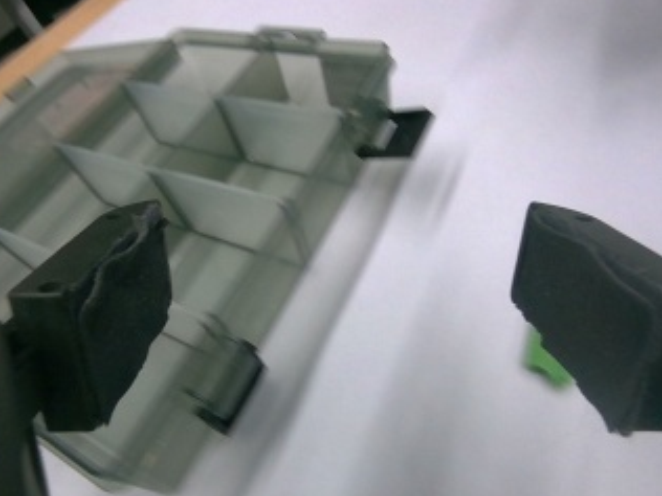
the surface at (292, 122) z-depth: 19.8 centimetres.
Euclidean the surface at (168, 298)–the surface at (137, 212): 1.9 centimetres.
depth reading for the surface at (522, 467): 13.7 centimetres.
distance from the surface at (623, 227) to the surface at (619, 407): 13.0 centimetres.
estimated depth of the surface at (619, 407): 7.2 centimetres.
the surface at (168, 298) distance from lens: 9.6 centimetres.
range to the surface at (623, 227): 17.9 centimetres.
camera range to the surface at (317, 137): 19.8 centimetres.
